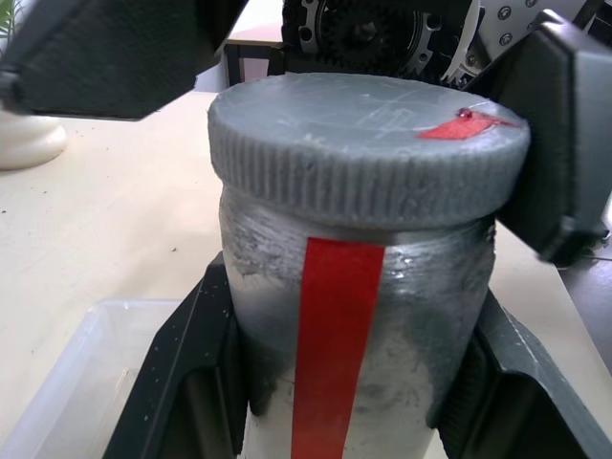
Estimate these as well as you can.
> Please compute the straight-line distance between the spot at x=185, y=31 and the spot at x=283, y=423. [cm] A rough figure will do.
8 centimeters
> How big is the depth gap between the spot at x=122, y=276 and the spot at x=185, y=31? [cm] A rough figure will do.
21 centimeters
> i need the depth for the spot at x=283, y=423
[cm] A rough figure will do.
7 centimeters
> What depth does the camera see the spot at x=336, y=96 at? [cm] A rough figure will do.
7 centimeters
> What depth does the camera see the spot at x=238, y=291 at? [cm] A rough figure will do.
6 centimeters
